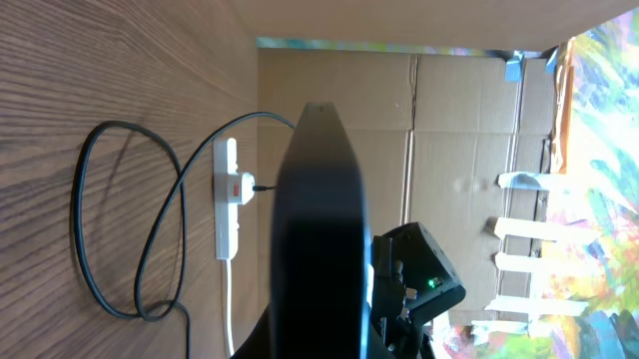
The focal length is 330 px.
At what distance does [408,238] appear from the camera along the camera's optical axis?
0.839 ft

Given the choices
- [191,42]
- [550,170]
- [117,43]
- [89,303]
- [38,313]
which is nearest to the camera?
[38,313]

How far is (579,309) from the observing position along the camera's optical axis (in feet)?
3.433

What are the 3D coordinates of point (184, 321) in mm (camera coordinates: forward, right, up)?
(415, -175, -182)

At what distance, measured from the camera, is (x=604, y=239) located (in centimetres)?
101.4

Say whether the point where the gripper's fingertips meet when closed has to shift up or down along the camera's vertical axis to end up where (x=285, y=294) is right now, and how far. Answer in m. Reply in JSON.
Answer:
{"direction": "up", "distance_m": 0.017}

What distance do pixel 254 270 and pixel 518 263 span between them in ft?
2.686

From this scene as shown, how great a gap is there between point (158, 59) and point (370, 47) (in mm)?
688

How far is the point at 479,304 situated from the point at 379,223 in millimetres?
430

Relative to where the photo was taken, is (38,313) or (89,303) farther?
(89,303)

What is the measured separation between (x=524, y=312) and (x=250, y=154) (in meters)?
1.002

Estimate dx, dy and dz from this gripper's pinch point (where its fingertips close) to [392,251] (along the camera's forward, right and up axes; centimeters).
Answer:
(16.1, 5.8, -2.3)

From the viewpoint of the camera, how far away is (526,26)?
0.708 m

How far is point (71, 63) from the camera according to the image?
215mm

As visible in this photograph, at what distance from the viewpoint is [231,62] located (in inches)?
24.26

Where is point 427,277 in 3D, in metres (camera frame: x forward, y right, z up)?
(0.247, 0.082, -0.075)

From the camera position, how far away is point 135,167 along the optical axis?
29.6 cm

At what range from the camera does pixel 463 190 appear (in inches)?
38.58

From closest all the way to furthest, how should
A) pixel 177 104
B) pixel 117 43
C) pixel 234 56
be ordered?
1. pixel 117 43
2. pixel 177 104
3. pixel 234 56

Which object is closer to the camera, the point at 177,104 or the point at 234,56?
the point at 177,104

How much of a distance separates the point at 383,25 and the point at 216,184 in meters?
0.516

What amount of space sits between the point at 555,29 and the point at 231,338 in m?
0.964

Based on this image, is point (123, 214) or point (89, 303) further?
point (123, 214)

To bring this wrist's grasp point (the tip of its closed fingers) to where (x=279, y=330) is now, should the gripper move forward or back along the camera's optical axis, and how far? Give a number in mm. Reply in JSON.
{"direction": "back", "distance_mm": 49}

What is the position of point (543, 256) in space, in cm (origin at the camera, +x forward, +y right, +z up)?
(101.6, 70.7, -24.3)

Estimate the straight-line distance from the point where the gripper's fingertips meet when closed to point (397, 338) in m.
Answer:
0.217

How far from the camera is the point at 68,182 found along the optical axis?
0.705 feet
